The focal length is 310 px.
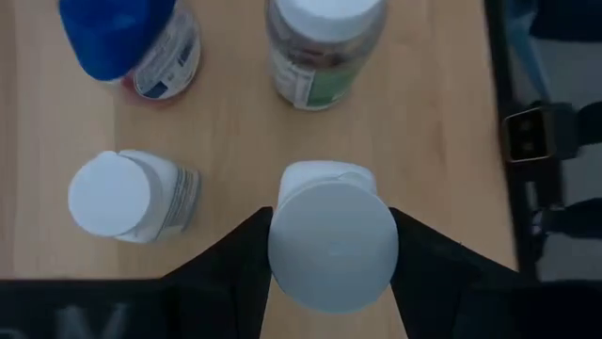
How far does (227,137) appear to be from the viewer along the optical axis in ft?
0.787

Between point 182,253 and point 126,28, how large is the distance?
0.156 meters

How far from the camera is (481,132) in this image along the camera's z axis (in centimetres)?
29.7

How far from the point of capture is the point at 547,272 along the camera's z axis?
28.5cm

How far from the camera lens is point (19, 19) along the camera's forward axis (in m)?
0.282

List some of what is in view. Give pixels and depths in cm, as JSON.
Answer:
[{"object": "white-capped bottle", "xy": [331, 247], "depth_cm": 9.2}]

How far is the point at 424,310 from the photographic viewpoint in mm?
76

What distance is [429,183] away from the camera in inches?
11.38

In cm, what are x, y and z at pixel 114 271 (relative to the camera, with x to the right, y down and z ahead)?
(-16.7, 8.7, 26.7)

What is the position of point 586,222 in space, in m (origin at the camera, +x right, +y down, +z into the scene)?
(0.273, 0.048, 0.291)

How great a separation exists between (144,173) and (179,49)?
0.093 metres

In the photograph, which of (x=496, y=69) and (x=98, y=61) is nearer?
(x=98, y=61)

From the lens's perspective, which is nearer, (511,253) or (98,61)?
(98,61)

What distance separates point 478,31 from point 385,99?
0.124 metres

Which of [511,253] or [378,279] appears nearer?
[378,279]

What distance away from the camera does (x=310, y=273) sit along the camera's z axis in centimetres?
9.2

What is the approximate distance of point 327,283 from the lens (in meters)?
0.092

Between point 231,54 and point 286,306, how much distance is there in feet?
0.668
